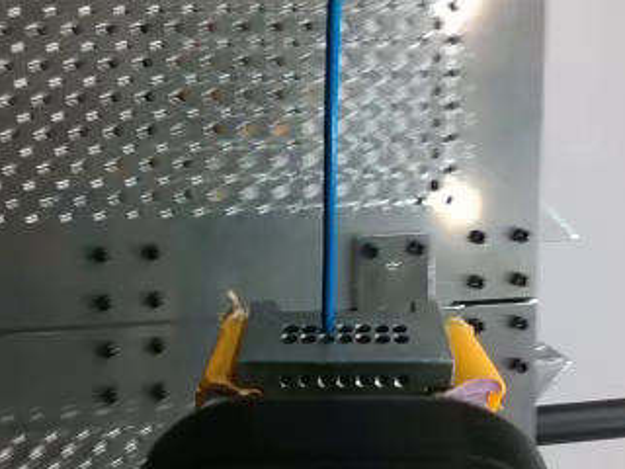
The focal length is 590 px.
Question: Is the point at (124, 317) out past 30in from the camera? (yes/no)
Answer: no

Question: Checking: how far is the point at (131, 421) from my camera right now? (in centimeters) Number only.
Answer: 38.5

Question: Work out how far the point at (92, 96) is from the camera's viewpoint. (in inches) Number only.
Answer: 14.3

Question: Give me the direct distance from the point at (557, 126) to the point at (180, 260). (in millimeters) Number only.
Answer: 268

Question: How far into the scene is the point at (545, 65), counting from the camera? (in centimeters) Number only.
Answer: 38.5

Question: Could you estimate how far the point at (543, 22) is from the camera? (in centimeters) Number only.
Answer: 37.5

